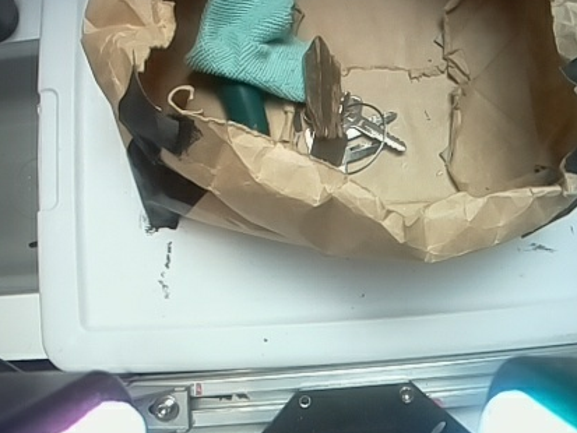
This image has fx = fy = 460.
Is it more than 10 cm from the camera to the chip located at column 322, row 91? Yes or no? Yes.
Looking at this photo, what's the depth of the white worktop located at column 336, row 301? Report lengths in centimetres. 28.7
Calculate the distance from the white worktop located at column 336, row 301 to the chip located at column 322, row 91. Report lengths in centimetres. 12.9
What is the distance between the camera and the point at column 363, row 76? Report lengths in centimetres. 31.1
